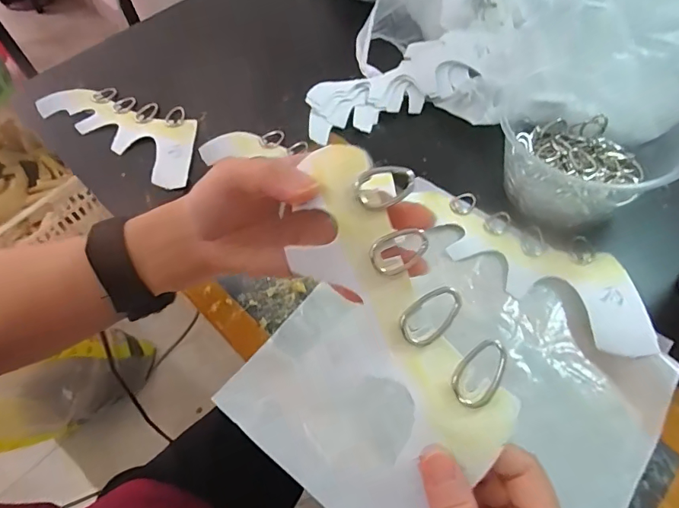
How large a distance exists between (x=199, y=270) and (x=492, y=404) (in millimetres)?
181

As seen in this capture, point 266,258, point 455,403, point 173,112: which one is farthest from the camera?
point 173,112

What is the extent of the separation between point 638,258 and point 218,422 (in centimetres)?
48.3

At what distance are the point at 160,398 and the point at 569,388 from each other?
3.248 feet

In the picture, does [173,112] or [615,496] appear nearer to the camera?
[615,496]

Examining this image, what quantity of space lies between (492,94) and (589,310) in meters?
0.238

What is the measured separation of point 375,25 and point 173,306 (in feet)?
3.502

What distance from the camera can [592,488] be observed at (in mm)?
299

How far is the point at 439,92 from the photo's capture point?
0.493 metres

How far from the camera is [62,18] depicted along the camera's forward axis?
83.02 inches

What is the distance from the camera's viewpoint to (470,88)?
0.485 meters

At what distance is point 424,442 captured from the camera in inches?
8.59

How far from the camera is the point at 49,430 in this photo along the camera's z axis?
90.3cm

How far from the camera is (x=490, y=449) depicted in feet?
0.705

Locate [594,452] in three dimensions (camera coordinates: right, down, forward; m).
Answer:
(0.172, 0.134, 0.310)

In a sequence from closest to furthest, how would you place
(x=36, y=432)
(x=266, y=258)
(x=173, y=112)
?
(x=266, y=258), (x=173, y=112), (x=36, y=432)

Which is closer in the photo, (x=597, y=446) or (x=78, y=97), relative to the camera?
(x=597, y=446)

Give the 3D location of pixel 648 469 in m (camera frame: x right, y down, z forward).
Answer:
(0.203, 0.141, 0.301)

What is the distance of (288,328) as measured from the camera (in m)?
0.364

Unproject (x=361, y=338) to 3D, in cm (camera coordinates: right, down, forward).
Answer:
(1.7, 6.5, 35.4)

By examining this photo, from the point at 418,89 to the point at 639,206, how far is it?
24.5 centimetres

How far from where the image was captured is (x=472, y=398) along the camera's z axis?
0.714 ft

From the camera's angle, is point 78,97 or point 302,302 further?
point 78,97
